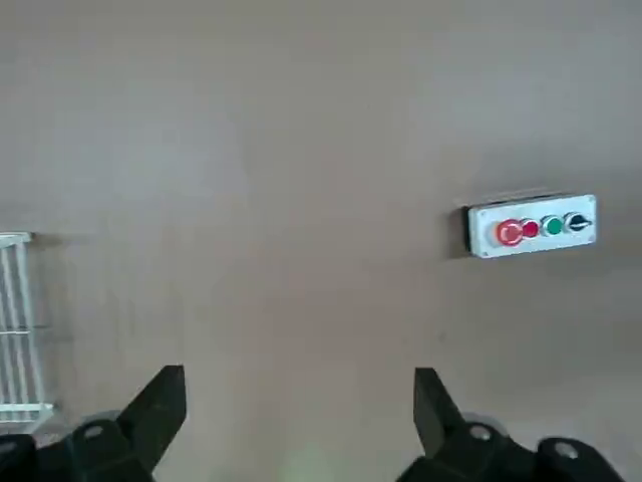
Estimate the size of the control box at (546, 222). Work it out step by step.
Physical size ≈ 17.7 cm
Endpoints: (469, 233), (596, 216)
Size in pixels = √((596 − 469)² + (233 − 216)²) = 128 px
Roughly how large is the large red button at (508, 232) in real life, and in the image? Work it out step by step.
Physical size ≈ 3.7 cm
Endpoints: (505, 220), (513, 245)
Size in pixels = √((513 − 505)² + (245 − 220)²) = 26 px
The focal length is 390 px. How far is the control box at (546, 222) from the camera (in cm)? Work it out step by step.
Depth = focal length × physical size ÷ size in pixels = 390 × 17.7 ÷ 128 = 53.9 cm
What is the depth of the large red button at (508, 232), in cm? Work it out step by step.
Depth = focal length × physical size ÷ size in pixels = 390 × 3.7 ÷ 26 = 55.5 cm
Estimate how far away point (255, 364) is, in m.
0.654
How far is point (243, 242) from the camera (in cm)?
61.8
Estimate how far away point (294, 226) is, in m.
0.615
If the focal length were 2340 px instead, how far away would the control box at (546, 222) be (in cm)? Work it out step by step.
Depth = focal length × physical size ÷ size in pixels = 2340 × 17.7 ÷ 128 = 323.6 cm
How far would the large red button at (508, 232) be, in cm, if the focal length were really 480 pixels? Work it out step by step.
Depth = focal length × physical size ÷ size in pixels = 480 × 3.7 ÷ 26 = 68.3 cm
